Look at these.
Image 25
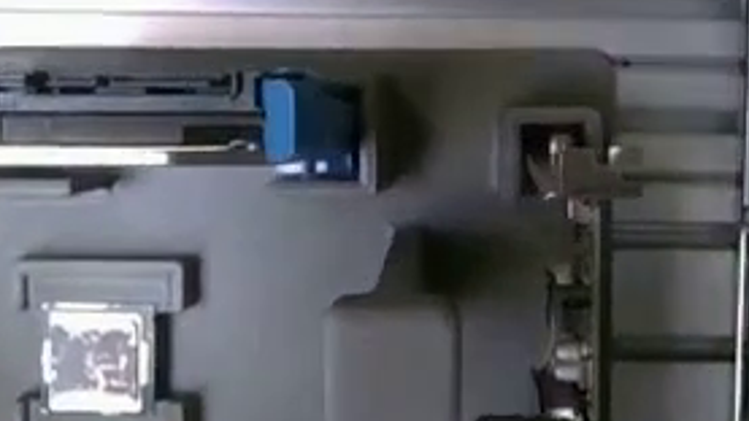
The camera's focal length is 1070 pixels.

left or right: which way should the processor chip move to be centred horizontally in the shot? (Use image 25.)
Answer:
right
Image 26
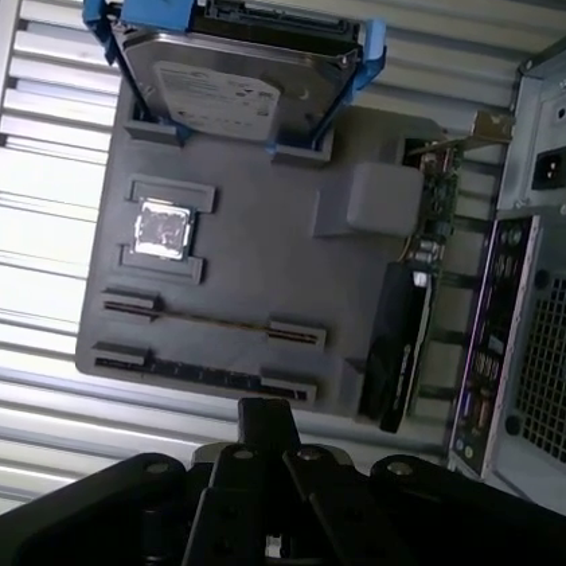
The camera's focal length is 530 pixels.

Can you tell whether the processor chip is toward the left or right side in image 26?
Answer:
left
